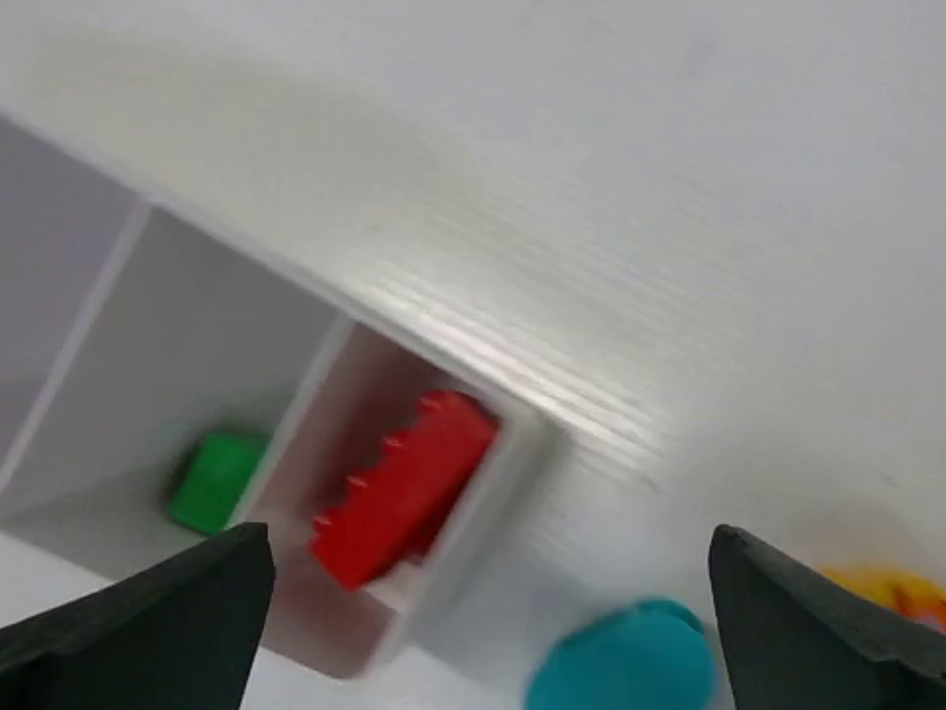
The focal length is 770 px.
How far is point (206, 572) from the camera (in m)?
0.120
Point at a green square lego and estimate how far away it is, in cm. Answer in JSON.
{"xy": [223, 462], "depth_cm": 24.6}
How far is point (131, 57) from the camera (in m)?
0.314
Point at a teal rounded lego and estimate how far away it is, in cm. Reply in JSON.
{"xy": [620, 687], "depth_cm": 23.7}
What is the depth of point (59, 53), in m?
0.321
